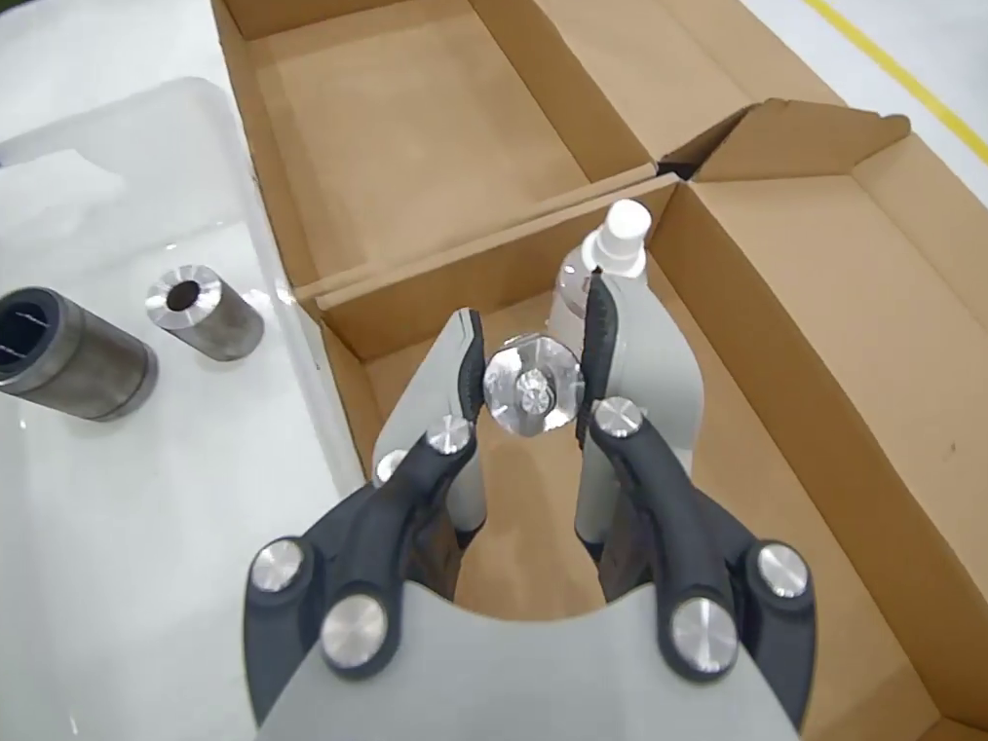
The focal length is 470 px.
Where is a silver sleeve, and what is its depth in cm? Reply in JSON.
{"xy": [203, 313], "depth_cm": 23.9}
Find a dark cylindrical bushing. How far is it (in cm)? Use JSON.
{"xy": [58, 364], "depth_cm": 21.2}
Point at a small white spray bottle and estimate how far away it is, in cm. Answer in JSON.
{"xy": [623, 230], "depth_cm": 16.5}
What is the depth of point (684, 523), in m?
0.071
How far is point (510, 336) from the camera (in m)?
0.296
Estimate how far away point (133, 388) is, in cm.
25.6
